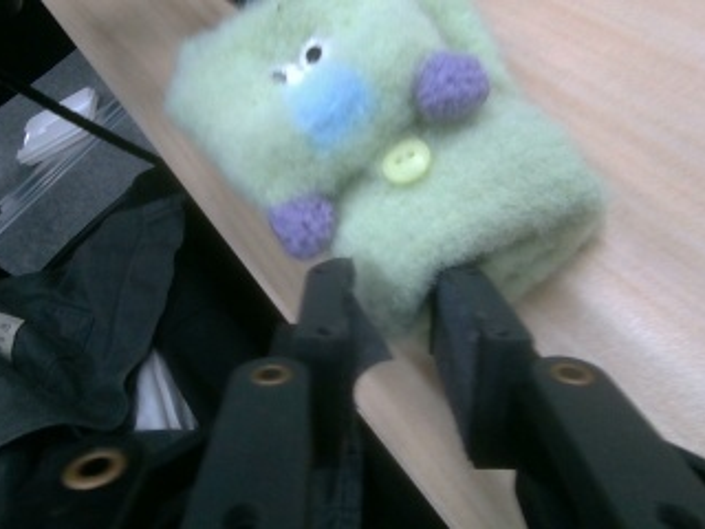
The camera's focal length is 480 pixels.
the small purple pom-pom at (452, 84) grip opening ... 1.6 cm
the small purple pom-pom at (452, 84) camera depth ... 10.4 cm
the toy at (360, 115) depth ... 10.9 cm
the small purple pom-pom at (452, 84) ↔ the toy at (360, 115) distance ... 2.1 cm
